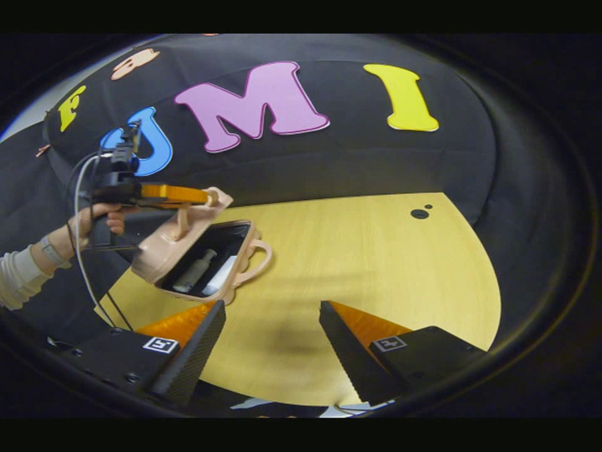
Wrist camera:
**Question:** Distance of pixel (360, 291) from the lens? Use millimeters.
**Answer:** Around 349 mm.

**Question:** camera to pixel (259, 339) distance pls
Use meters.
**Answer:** Around 0.290 m.

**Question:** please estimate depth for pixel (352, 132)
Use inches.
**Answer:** Around 17.2 in.

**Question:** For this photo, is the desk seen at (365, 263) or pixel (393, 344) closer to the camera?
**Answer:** Pixel (393, 344).

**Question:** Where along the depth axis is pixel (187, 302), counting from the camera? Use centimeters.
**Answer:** Around 38.2 cm.

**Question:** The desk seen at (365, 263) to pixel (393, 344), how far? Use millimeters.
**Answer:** Around 353 mm.

